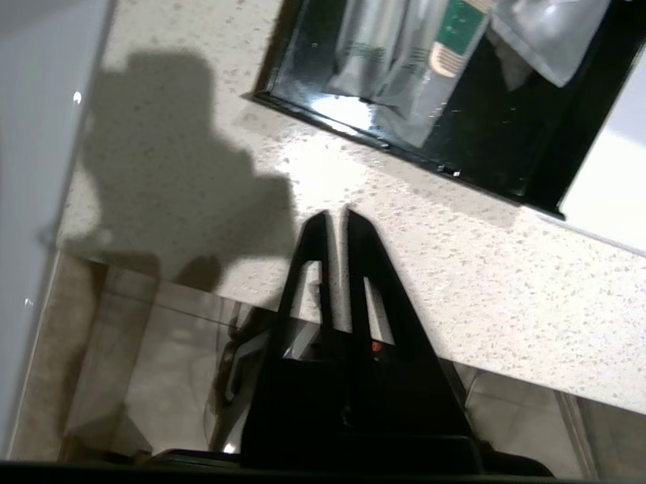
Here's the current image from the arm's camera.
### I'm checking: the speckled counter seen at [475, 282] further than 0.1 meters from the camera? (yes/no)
yes

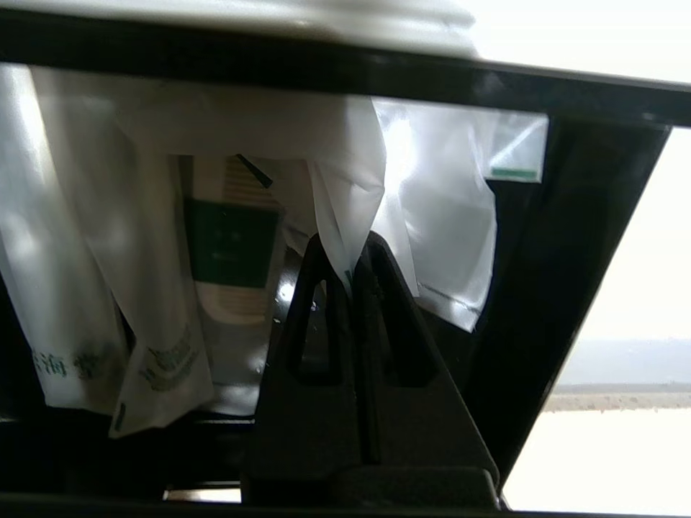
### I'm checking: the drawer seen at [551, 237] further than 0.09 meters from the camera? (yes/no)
yes

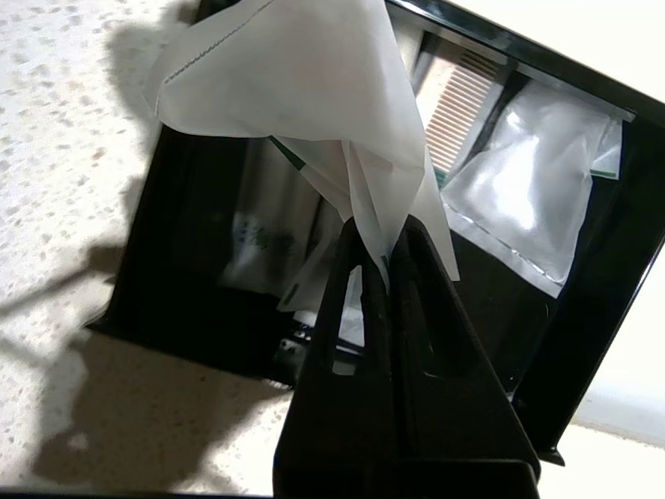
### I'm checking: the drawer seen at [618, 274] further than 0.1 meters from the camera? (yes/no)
yes

